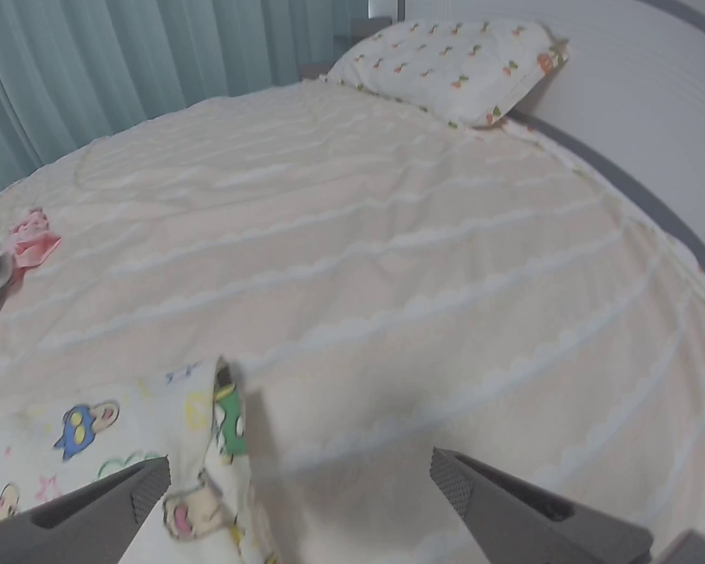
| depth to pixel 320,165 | 15.3 inches |
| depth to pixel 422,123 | 21.6 inches |
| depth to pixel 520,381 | 7.4 inches |
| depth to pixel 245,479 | 4.2 inches |
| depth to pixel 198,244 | 10.4 inches |
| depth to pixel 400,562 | 4.2 inches |
